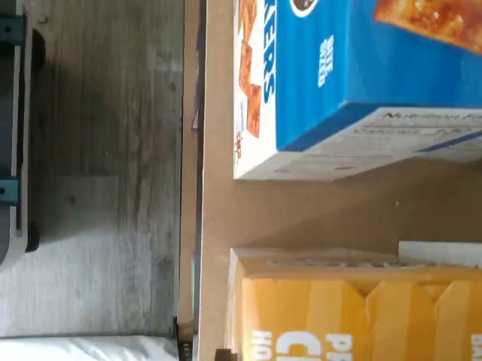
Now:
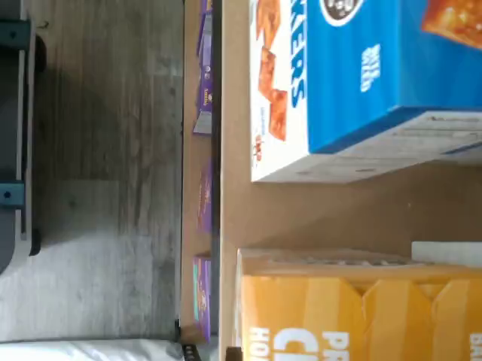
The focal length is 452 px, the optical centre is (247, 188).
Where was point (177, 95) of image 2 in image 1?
[177, 90]
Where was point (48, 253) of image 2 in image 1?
[47, 249]
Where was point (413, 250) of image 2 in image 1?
[400, 250]
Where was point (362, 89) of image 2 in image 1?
[319, 84]
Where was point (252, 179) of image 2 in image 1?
[234, 177]
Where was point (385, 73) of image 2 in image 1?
[337, 67]
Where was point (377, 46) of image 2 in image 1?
[331, 37]
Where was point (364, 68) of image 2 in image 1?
[321, 61]
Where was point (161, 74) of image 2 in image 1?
[161, 69]
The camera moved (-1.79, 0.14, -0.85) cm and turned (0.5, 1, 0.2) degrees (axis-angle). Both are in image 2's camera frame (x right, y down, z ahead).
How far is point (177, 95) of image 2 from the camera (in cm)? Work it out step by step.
In image 1: (177, 90)
Lens distortion: small
Corrected for the turn = (177, 90) rotated by (-0.5, -1, -0.2) degrees = (169, 94)
Shift in x = 169 − 177 = -8 px, too small to triangulate
Depth ≈ 107.0 cm
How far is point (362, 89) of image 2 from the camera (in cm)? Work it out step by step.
In image 1: (319, 84)
Lens distortion: small
Corrected for the turn = (319, 84) rotated by (-0.5, -1, -0.2) degrees = (310, 88)
Shift in x = 310 − 362 = -52 px
Pixels from centre = 310 − 247 = 63 px
Depth = (focal length × move right − pixels from centre × move ahead) ÷ shift = (452 × (-1.79) − 63 × (-0.85)) ÷ (-52) = (-809.08 − (-53.55)) ÷ (-52) = -755.53 ÷ (-52) = 14.5 cm
